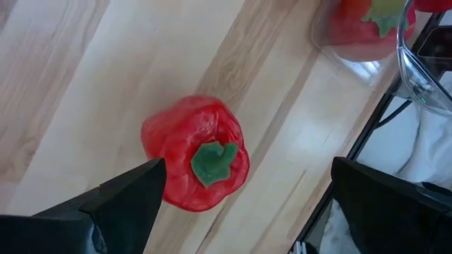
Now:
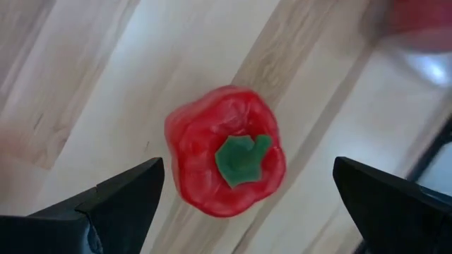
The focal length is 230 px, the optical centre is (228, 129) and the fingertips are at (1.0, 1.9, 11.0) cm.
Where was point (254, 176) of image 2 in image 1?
[224, 175]
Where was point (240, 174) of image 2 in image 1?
[212, 175]
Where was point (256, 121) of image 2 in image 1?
[224, 129]
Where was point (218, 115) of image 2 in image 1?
[192, 127]
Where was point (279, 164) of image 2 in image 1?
[244, 163]
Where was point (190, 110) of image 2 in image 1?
[166, 121]
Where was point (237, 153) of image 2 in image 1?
[209, 158]
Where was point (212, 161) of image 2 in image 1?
[188, 166]
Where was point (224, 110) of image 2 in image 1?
[197, 122]
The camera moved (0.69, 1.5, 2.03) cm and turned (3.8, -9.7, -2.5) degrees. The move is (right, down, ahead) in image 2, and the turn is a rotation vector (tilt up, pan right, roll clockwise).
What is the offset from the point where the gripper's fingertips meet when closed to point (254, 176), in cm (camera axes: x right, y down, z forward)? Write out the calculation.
In image 1: (224, 175)
Lens distortion: small
With the camera's turn undone = (224, 175) rotated by (-3.8, 9.7, 2.5) degrees = (261, 192)
Parallax in y = 192 - 176 = 16 px
Pixels from centre = 192 - 129 = 63 px
Depth = (focal length * move down - pixels from centre * move ahead) / parallax = (230 * 1.5 - 63 * 2.03) / 16 = (345 - 127.89) / 16 = 217.11 / 16 = 13.6 cm
Right of the camera = (x - centre x) * depth / focal length = (254 - 228) * 13.6 / 230 = 1.5 cm
Down from the camera = (y - centre y) * depth / focal length = (176 - 129) * 13.6 / 230 = 2.8 cm
Offset = (right, down, depth) - fingertips = (1.5, 2.8, 13.6) - (1.0, 1.9, 11.0) = (0.5, 0.9, 2.6) cm
Is that point where the fingertips would close? no
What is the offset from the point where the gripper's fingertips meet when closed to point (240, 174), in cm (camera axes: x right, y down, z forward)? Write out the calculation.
In image 1: (212, 175)
Lens distortion: small
With the camera's turn undone = (212, 175) rotated by (-3.8, 9.7, 2.5) degrees = (249, 191)
Parallax in y = 191 - 174 = 17 px
Pixels from centre = 191 - 129 = 62 px
Depth = (focal length * move down - pixels from centre * move ahead) / parallax = (230 * 1.5 - 62 * 2.03) / 17 = (345 - 125.86) / 17 = 219.14 / 17 = 12.9 cm
Right of the camera = (x - centre x) * depth / focal length = (240 - 228) * 12.9 / 230 = 0.7 cm
Down from the camera = (y - centre y) * depth / focal length = (174 - 129) * 12.9 / 230 = 2.5 cm
Offset = (right, down, depth) - fingertips = (0.7, 2.5, 12.9) - (1.0, 1.9, 11.0) = (-0.3, 0.6, 1.9) cm
Is that point where the fingertips would close? no
